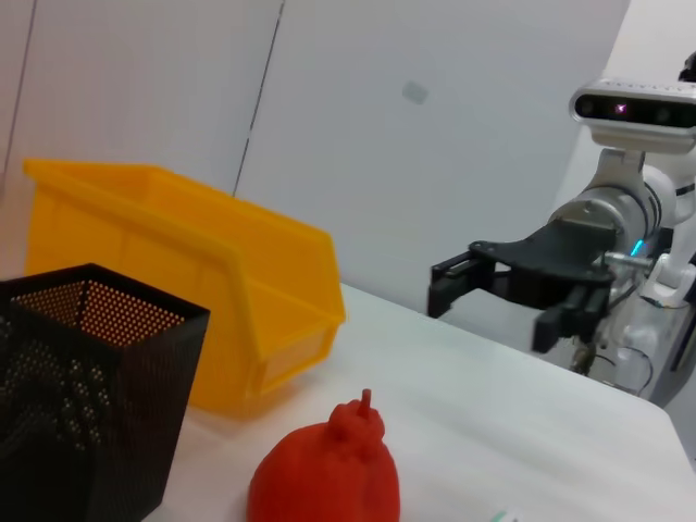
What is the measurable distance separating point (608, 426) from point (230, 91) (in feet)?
1.84

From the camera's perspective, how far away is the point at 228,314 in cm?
41.7

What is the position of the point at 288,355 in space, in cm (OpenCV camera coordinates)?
(-3.6, 6.3, 45.8)

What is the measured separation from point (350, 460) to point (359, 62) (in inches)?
24.18

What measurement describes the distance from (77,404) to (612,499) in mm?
411

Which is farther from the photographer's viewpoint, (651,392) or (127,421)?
(651,392)

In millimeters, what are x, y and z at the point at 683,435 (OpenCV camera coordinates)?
(983, 493, 1918)

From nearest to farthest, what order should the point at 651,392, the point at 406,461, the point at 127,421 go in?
the point at 127,421
the point at 406,461
the point at 651,392

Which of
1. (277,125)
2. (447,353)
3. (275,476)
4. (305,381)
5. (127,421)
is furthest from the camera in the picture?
(277,125)

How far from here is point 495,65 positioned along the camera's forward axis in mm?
796

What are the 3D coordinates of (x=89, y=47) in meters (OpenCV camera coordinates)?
(-0.210, -0.181, 0.559)

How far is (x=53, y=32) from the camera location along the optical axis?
51.9cm

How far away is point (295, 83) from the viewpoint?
860mm

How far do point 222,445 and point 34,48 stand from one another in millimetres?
332

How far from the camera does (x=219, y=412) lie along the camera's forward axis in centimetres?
45.8

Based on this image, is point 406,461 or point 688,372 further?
point 688,372

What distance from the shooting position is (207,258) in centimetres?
41.8

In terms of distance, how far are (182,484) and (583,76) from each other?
0.65 m

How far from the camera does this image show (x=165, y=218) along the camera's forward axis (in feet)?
1.41

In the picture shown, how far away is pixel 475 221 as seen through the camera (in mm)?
828

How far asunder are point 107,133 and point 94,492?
418 mm

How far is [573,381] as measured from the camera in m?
0.76

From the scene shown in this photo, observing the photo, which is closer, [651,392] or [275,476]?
[275,476]
